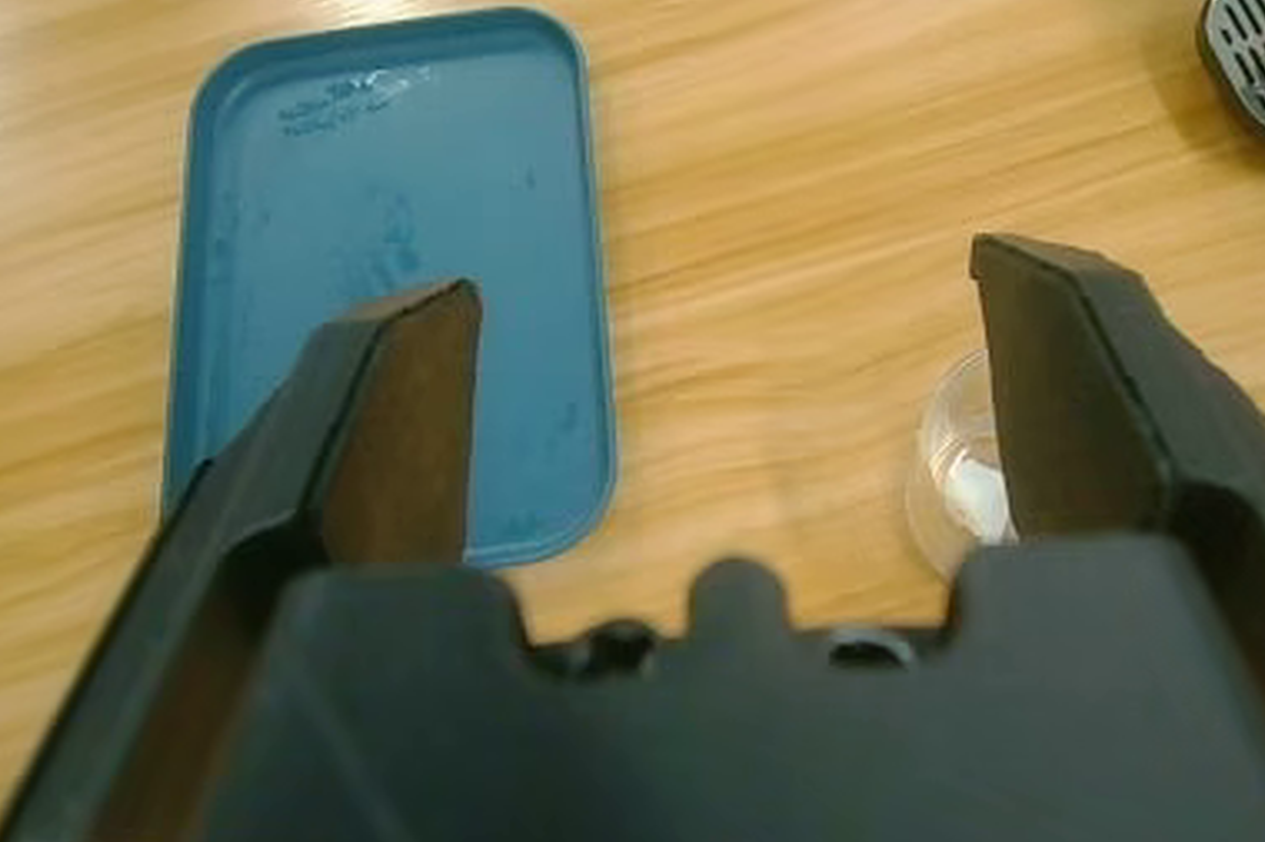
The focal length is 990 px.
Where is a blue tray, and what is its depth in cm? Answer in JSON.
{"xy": [381, 161], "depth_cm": 41.7}
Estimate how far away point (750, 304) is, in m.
0.384
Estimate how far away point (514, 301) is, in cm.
39.1
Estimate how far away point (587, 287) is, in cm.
39.0
